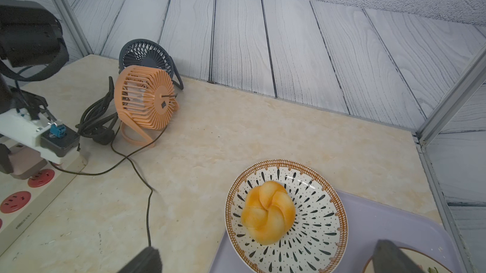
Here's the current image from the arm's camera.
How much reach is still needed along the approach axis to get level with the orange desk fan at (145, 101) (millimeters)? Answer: 325
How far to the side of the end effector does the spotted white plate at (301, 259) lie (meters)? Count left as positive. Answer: -0.063
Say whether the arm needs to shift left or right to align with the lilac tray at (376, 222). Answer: right
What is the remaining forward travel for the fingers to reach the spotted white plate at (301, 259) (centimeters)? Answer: 13.3
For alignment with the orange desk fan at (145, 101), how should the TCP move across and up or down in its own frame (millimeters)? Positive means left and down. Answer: [228, 36]
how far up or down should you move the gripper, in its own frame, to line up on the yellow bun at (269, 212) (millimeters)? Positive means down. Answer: 157
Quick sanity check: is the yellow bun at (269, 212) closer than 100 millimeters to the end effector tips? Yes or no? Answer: no
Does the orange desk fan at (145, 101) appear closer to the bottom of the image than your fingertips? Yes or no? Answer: no
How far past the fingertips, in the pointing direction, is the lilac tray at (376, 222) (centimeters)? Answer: 20.1
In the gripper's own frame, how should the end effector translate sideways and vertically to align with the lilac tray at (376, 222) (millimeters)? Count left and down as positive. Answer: [-214, 206]
